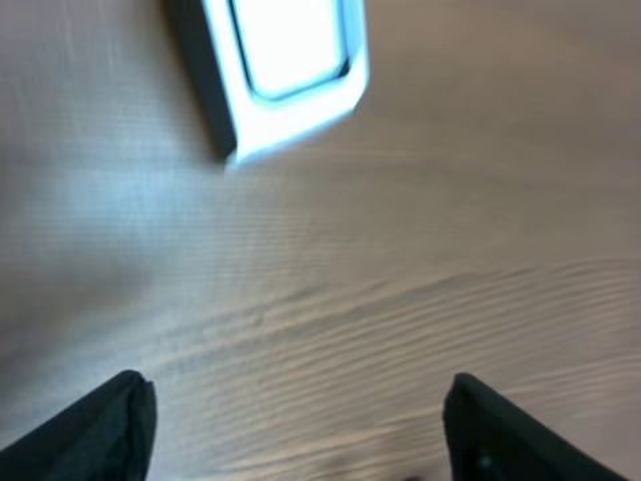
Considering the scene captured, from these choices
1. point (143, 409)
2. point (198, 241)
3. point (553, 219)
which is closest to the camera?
point (143, 409)

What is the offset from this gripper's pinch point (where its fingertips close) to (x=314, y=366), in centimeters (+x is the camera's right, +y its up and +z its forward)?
(0.3, -6.1, 23.3)

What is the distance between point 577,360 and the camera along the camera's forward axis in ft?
1.692

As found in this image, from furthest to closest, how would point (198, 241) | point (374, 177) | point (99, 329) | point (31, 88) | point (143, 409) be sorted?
1. point (374, 177)
2. point (198, 241)
3. point (99, 329)
4. point (31, 88)
5. point (143, 409)

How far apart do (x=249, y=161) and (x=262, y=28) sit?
9.7 centimetres

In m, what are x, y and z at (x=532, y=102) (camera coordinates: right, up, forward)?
(0.205, 0.135, 0.436)

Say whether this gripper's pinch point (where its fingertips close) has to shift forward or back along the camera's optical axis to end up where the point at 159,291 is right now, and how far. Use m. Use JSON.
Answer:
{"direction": "forward", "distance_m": 0.169}

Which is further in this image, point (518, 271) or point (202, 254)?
point (518, 271)

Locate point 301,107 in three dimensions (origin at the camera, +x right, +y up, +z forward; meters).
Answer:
(-0.011, 0.072, 0.235)

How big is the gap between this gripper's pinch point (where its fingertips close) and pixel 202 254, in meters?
0.196

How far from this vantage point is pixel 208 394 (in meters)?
0.286

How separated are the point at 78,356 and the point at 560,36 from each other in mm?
514

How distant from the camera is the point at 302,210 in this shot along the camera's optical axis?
0.313 metres

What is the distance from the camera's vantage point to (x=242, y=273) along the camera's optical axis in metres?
0.293

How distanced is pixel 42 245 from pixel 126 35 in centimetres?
13.0

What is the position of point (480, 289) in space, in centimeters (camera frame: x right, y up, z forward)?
(14.9, -4.6, 41.9)

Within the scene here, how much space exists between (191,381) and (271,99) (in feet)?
0.606

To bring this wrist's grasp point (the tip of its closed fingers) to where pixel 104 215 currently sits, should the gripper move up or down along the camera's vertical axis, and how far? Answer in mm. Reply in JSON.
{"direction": "up", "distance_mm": 48}

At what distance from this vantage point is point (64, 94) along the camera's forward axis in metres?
0.229

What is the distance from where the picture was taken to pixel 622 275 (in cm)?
55.2

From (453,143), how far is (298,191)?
0.159 meters

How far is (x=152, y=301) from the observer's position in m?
0.263

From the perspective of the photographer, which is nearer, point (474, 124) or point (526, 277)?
point (474, 124)

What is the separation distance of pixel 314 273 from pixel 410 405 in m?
0.159

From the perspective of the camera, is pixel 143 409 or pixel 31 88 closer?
pixel 143 409

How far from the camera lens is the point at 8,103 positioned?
216 mm

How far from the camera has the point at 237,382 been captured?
29.6 centimetres
